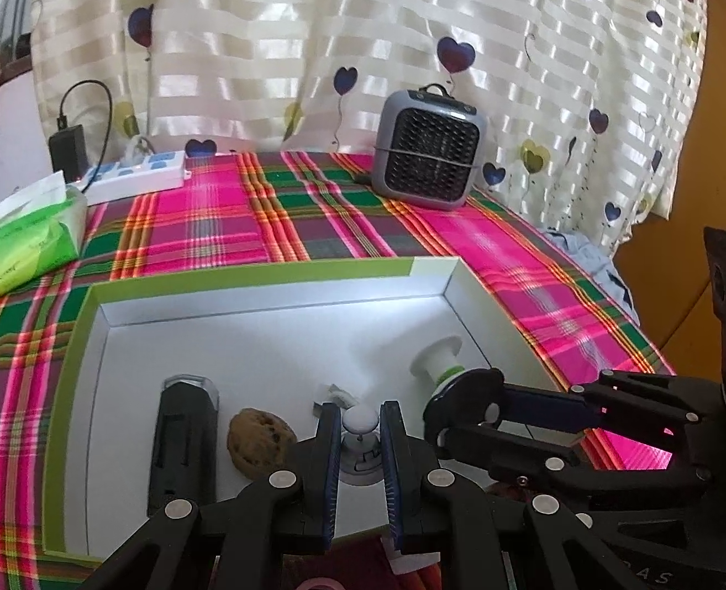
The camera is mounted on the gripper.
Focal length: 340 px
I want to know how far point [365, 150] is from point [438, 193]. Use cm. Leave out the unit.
20.6
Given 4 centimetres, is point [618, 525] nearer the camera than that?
no
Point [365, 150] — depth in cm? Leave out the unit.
51.7
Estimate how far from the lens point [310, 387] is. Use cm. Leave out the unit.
17.2
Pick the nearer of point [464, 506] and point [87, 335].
point [464, 506]
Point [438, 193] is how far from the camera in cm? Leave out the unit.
37.0
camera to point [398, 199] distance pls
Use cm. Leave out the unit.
38.0
